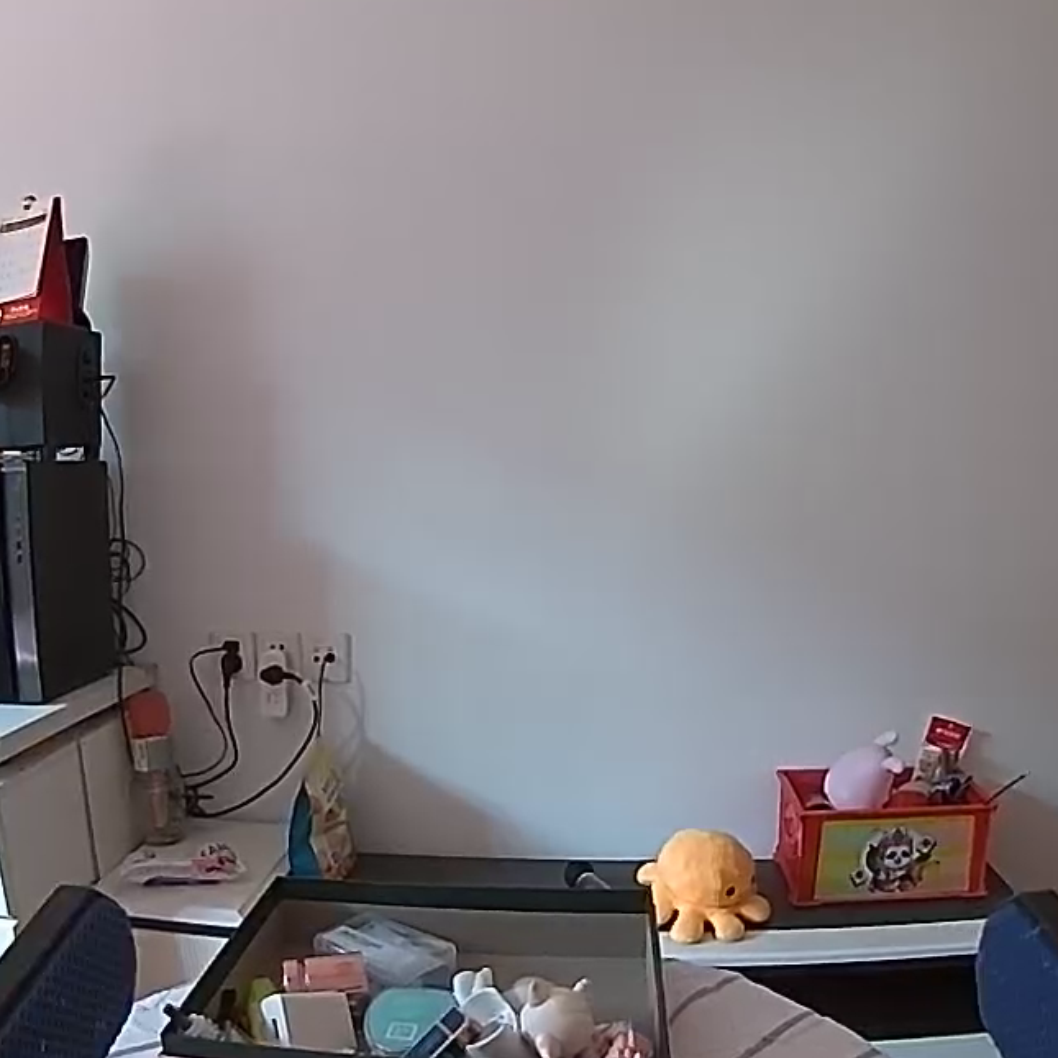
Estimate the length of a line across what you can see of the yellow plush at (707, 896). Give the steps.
Actual size ~ 17.5 cm
Edges: (680, 832), (726, 940)
Apparent size = sqrt((726 - 680)**2 + (940 - 832)**2) = 117 px
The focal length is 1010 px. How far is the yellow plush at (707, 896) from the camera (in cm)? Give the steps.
Depth = focal length * actual size / apparent size = 1010 * 17.5 / 117 = 151.1 cm
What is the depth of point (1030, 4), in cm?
151.6
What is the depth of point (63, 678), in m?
1.471
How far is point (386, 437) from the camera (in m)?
1.667
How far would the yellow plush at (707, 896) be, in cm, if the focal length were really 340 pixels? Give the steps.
Depth = focal length * actual size / apparent size = 340 * 17.5 / 117 = 50.9 cm
